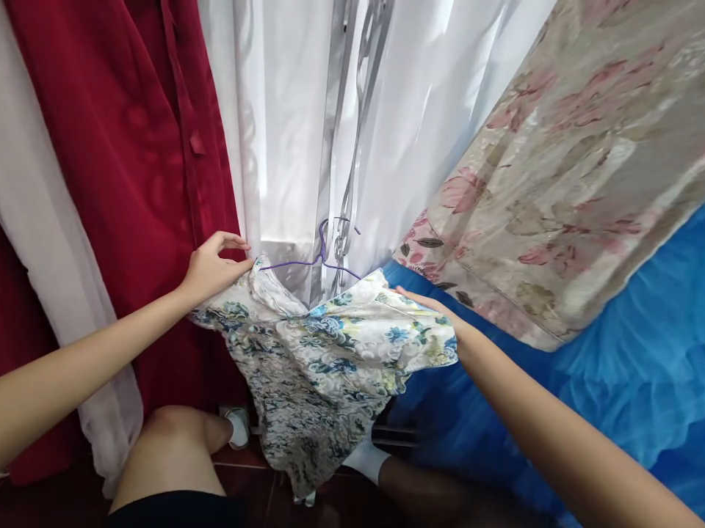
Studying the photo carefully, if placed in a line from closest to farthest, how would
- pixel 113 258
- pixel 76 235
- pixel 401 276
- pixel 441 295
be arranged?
1. pixel 76 235
2. pixel 113 258
3. pixel 441 295
4. pixel 401 276

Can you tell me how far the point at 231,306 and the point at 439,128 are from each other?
2.375 feet

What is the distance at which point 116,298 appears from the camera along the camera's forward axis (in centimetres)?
36.7

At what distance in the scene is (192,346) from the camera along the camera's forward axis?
1.947ft

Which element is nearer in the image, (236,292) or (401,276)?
(236,292)

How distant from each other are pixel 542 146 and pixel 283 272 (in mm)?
722

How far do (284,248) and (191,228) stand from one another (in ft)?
1.081

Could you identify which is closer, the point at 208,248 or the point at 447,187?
the point at 208,248

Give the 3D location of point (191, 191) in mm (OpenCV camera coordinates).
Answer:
(-300, -182, 400)

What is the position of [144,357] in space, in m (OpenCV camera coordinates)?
(-0.483, 0.289, 0.483)

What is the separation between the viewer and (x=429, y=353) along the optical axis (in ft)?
1.075

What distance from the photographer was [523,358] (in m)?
0.398

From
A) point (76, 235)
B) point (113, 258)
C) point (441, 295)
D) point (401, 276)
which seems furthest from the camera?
point (401, 276)

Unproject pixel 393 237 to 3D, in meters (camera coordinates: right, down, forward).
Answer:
(0.120, -0.105, 0.733)

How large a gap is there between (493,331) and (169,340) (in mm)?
699

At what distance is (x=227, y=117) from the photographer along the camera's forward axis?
1.807 feet

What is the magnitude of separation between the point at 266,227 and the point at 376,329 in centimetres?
53.5

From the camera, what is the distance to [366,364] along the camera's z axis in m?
0.371

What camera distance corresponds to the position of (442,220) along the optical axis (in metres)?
0.581

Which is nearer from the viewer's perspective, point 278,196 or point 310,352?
point 310,352

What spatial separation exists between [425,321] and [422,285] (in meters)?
0.275

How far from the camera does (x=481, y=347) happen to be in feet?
1.052

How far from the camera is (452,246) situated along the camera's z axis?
1.866 ft
